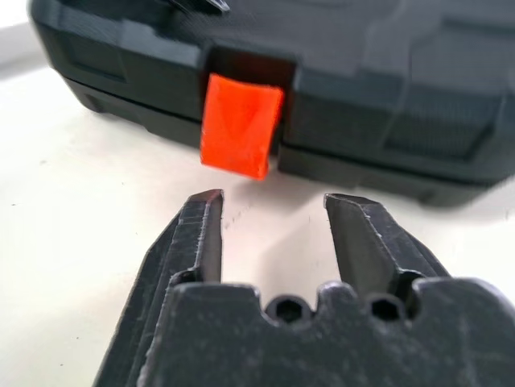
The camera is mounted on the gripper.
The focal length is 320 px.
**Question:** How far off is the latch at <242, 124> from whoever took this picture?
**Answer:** Its depth is about 4.6in.

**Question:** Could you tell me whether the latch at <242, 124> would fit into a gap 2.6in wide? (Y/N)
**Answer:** Y

